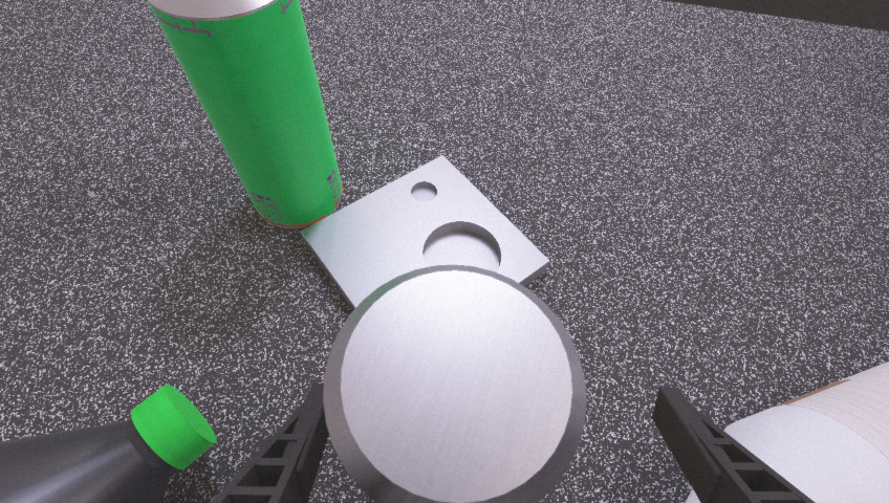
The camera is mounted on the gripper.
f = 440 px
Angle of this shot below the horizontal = 58 degrees
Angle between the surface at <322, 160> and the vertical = 0 degrees
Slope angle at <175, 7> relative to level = 45 degrees
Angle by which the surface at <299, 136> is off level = 90 degrees
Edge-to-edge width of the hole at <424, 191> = 0.6 inches
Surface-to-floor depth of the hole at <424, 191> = 0.2 inches
